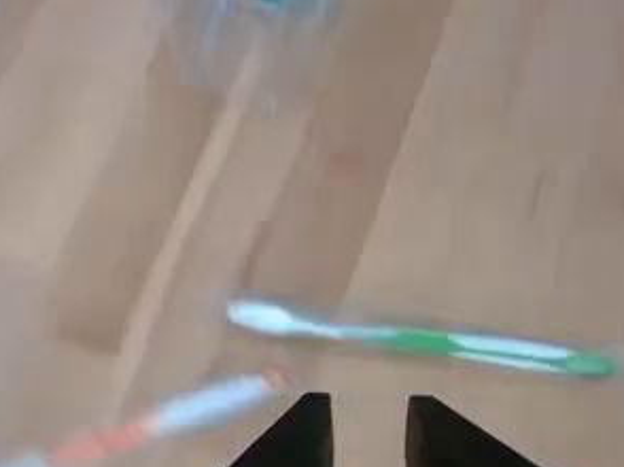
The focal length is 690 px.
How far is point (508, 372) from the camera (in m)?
0.33
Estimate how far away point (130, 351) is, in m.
0.33
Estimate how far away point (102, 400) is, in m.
0.33
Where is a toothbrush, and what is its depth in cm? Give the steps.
Position in the image: (264, 317)
Opposite edges: (227, 311), (615, 371)
Apparent span = sqrt((615 - 227)**2 + (371 - 311)**2) = 393 px
Physical span ~ 19.2 cm
Depth = focal length * physical span / apparent span = 690 * 19.2 / 393 = 33.7 cm
